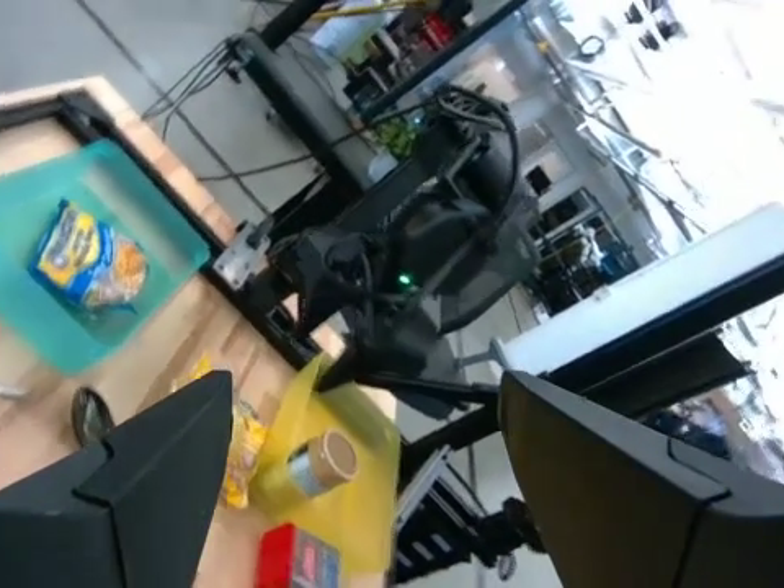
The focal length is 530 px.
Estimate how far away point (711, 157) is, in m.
4.125
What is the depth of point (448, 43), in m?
0.897
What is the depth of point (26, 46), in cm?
213.8
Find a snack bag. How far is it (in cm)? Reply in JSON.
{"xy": [87, 262], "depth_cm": 54.7}
